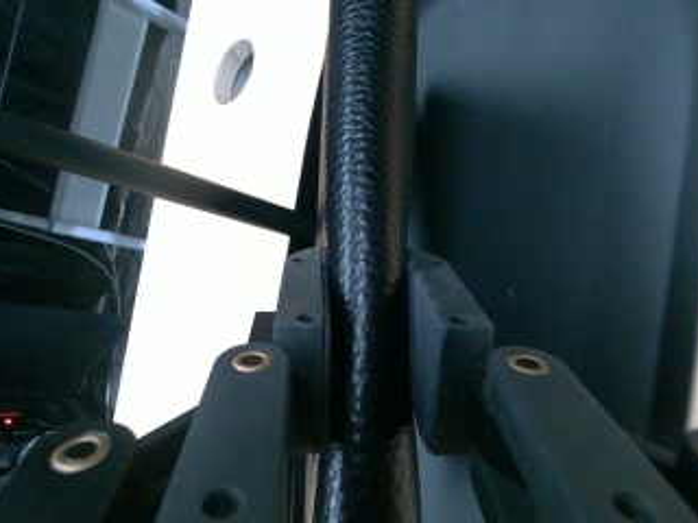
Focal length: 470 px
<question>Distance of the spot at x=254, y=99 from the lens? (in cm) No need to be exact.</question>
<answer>Approximately 32 cm.</answer>
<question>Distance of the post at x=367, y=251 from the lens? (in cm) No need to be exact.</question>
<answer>Approximately 10 cm.</answer>
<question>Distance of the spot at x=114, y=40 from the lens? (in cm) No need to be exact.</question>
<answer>Approximately 135 cm.</answer>
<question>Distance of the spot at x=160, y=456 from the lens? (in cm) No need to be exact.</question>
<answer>Approximately 6 cm.</answer>
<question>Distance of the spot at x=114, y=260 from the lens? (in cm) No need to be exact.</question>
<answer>Approximately 155 cm.</answer>
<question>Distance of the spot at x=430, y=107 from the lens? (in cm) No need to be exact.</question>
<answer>Approximately 22 cm.</answer>
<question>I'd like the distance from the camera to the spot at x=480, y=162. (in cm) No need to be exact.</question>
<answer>Approximately 20 cm.</answer>
